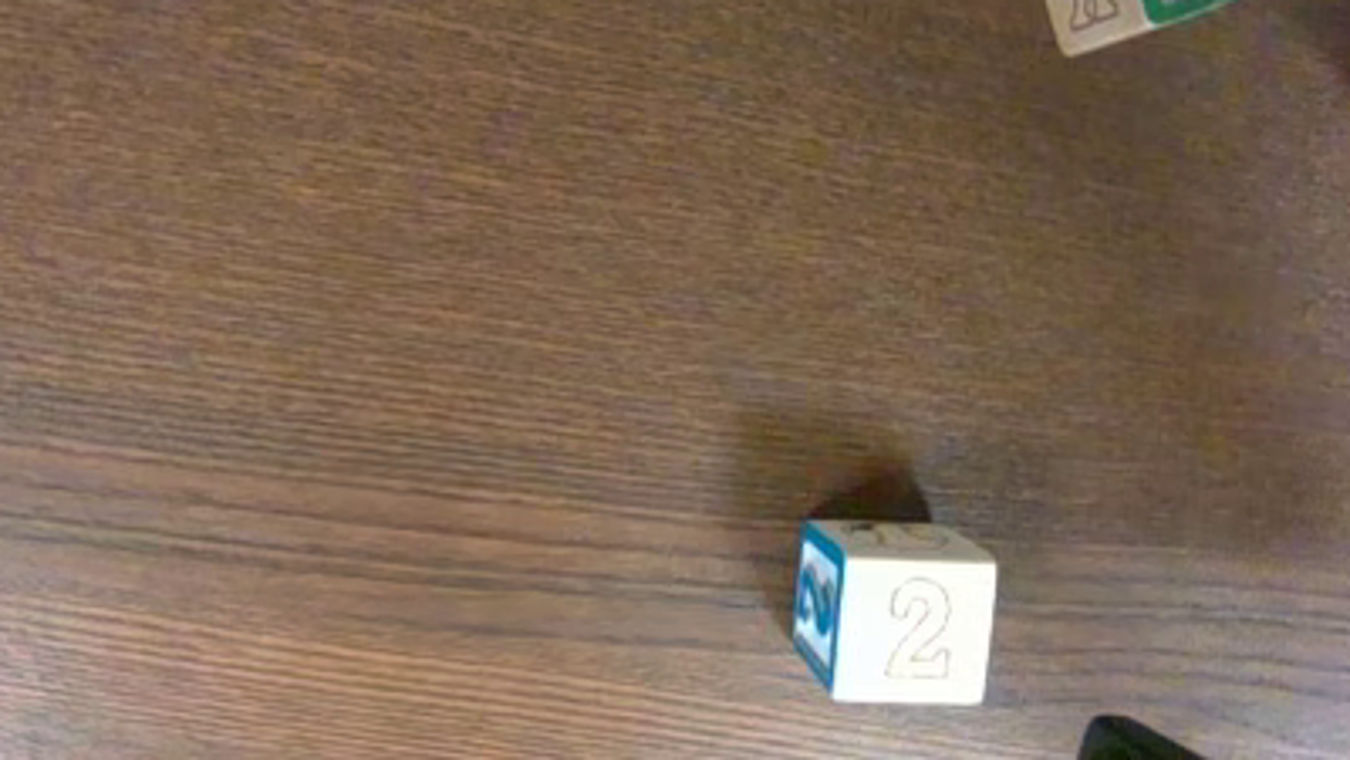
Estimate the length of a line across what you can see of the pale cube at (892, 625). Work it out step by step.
True size: about 3.7 cm
Opposite edges: (889, 705), (897, 523)
Size in the image = sqrt((897 - 889)^2 + (705 - 523)^2) = 182 px
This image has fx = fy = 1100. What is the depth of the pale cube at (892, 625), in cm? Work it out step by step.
Distance from the camera = focal length * true size / size in the image = 1100 * 3.7 / 182 = 22.4 cm
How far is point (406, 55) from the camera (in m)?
0.224
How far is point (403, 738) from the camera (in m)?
0.241
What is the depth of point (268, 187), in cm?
22.5
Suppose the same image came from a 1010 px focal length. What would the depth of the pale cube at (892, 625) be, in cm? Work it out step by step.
Distance from the camera = focal length * true size / size in the image = 1010 * 3.7 / 182 = 20.5 cm
